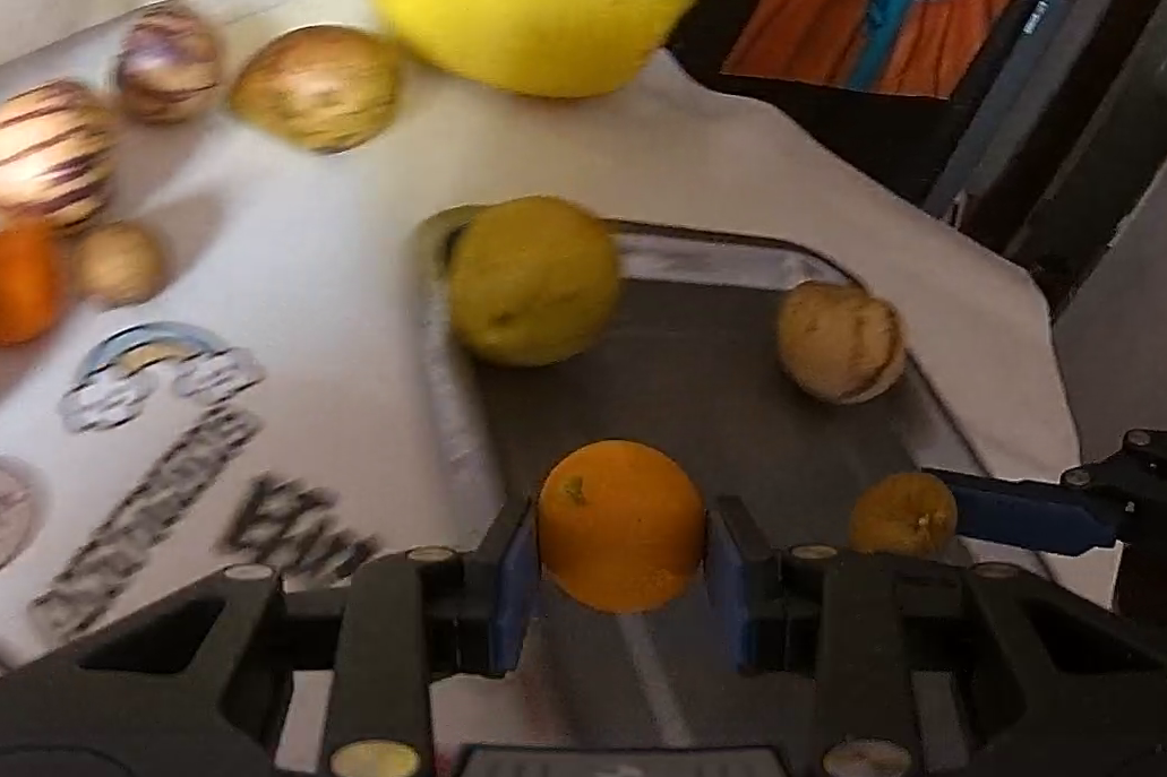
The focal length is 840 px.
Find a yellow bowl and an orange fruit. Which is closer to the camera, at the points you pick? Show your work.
Yellow bowl: at (554, 19), depth ≈ 37.4 cm
Orange fruit: at (623, 529), depth ≈ 14.5 cm
Comparison: 14.5 < 37.4
Answer: orange fruit
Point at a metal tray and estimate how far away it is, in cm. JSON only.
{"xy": [685, 377], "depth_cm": 30.3}
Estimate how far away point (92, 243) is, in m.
0.213
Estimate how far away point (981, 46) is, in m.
1.216
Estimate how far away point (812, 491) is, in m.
0.280
